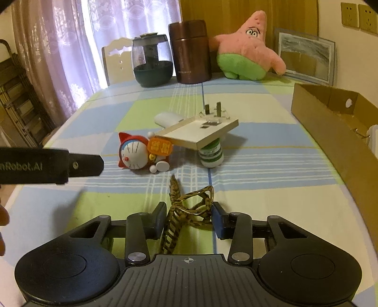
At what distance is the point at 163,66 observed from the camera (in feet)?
1.538

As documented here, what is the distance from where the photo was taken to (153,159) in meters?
0.222

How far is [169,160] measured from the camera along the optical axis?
236 millimetres

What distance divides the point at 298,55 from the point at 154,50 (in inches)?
18.32

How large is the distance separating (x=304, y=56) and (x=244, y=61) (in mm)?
239

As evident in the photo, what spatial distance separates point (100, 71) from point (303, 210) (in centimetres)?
166.3

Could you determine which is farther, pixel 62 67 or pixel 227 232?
pixel 62 67

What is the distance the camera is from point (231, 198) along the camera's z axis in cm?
18.7

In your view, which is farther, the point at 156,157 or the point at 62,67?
the point at 62,67

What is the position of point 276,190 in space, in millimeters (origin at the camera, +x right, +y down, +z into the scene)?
(102, 31, 186)

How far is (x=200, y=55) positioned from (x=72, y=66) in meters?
1.483

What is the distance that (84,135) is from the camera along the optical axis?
0.333m

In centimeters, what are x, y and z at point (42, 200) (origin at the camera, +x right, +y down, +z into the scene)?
(-23.1, 5.9, 20.7)

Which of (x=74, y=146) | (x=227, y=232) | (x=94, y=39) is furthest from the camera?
(x=94, y=39)

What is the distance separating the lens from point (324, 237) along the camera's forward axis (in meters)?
0.130

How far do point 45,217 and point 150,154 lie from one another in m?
0.184

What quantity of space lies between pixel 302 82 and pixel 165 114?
0.475m

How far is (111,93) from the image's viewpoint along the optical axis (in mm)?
523

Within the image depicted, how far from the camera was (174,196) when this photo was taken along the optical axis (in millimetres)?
156

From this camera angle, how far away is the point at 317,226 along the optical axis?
5.53 inches

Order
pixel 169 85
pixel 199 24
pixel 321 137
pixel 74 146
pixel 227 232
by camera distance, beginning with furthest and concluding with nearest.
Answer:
pixel 169 85, pixel 199 24, pixel 74 146, pixel 321 137, pixel 227 232

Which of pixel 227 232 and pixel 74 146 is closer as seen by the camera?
pixel 227 232

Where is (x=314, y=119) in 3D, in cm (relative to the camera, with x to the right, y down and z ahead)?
(20.6, -7.2, 22.8)
